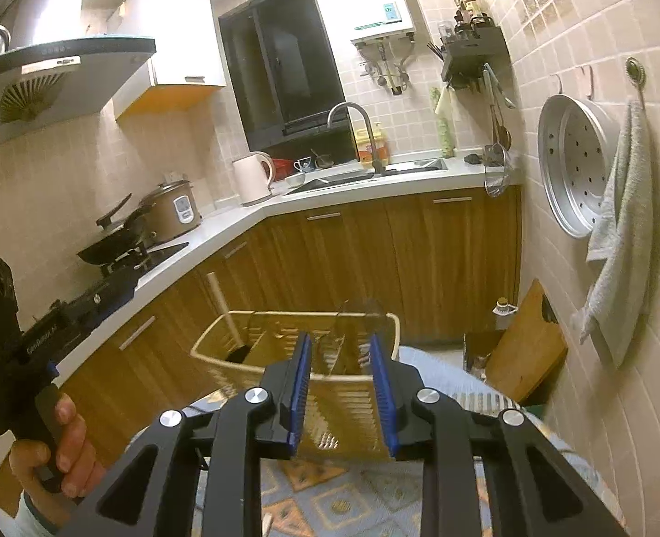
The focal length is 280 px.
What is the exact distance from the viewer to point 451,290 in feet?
3.62

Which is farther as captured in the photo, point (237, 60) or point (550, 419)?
point (237, 60)

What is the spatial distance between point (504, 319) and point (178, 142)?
1.86 meters

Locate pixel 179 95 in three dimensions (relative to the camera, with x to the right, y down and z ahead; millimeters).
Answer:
(-781, -885, 1106)

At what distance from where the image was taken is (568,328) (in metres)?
0.51

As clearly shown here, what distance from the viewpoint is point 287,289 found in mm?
1349

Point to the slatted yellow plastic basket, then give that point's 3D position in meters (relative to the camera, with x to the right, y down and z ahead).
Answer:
(343, 405), at (0.010, 0.105, 0.200)

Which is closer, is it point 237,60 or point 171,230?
point 171,230

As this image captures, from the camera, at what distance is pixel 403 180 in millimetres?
960

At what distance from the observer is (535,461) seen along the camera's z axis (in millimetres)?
43

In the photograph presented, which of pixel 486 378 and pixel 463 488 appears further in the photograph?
pixel 486 378

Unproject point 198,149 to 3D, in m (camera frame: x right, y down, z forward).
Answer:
(-0.809, -0.731, 1.500)

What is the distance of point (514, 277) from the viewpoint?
3.223ft

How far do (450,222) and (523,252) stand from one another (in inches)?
12.43

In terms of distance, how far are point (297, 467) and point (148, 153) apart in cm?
153.5

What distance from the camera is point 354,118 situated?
140.2cm

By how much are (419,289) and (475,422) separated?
114.1 centimetres

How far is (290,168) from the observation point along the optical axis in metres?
1.67

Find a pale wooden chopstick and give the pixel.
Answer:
(223, 300)
